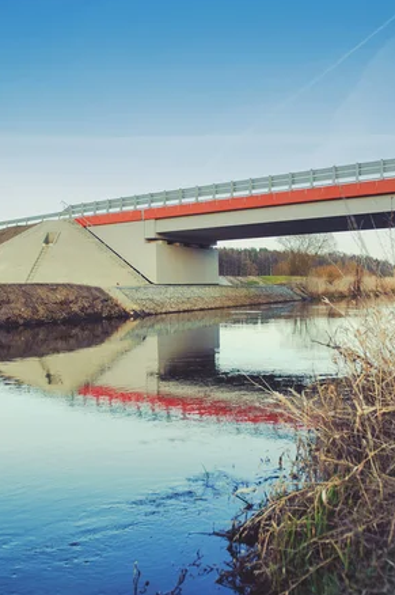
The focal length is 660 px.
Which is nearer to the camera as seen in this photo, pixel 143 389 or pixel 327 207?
pixel 143 389

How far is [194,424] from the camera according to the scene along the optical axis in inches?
413

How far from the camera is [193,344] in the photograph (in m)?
23.5

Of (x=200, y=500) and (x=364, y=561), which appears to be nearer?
(x=364, y=561)

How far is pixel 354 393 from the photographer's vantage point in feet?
19.7

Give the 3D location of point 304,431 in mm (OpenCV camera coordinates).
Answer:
(1559, 1943, 9732)

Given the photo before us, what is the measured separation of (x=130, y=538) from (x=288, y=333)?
868 inches

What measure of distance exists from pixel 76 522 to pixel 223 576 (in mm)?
1737

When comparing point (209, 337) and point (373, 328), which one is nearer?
point (373, 328)

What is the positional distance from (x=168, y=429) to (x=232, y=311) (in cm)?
3735

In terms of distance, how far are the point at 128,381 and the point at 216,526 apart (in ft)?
29.2

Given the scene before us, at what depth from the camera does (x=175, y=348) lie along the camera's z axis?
2208 centimetres

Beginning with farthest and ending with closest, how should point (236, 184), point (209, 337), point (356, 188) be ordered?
1. point (236, 184)
2. point (356, 188)
3. point (209, 337)

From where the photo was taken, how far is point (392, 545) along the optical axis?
4.05 metres

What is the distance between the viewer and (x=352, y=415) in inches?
219

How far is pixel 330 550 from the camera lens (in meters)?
4.60

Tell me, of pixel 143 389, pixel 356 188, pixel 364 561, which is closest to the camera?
pixel 364 561

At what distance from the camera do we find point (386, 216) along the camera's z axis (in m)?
36.7

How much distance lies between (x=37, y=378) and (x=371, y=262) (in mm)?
9867

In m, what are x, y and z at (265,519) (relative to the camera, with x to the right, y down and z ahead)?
(0.57, 1.88, 5.69)

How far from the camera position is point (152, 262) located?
50364mm

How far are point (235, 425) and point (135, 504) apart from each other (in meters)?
3.76

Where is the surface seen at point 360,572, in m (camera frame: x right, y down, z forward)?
(0.99, 1.67, 4.10)
